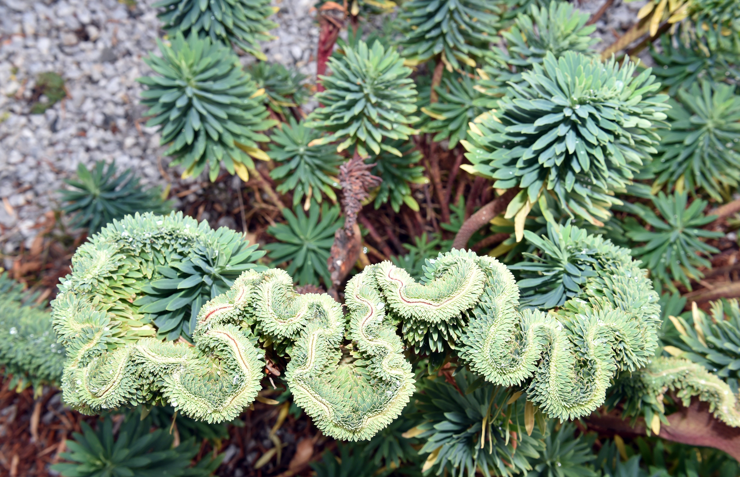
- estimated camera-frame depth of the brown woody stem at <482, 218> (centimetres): 42
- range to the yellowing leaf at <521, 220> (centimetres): 39
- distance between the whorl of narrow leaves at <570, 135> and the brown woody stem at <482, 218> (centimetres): 9
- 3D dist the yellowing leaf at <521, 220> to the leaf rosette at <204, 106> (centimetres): 28
